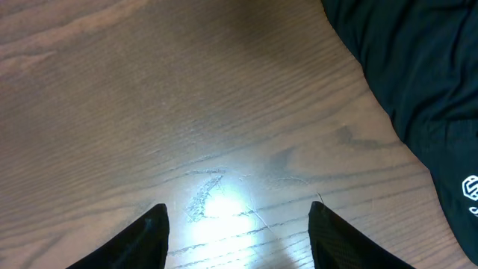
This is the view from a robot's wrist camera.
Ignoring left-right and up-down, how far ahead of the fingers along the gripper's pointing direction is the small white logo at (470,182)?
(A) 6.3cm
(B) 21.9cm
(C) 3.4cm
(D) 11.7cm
D
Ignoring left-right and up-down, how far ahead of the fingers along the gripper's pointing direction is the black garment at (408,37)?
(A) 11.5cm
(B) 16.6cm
B
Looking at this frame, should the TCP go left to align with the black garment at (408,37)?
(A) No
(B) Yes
A
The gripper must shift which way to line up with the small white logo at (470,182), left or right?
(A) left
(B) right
B
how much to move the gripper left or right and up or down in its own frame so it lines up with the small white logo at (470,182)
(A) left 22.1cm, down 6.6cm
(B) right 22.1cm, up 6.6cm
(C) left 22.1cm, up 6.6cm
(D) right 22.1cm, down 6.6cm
D
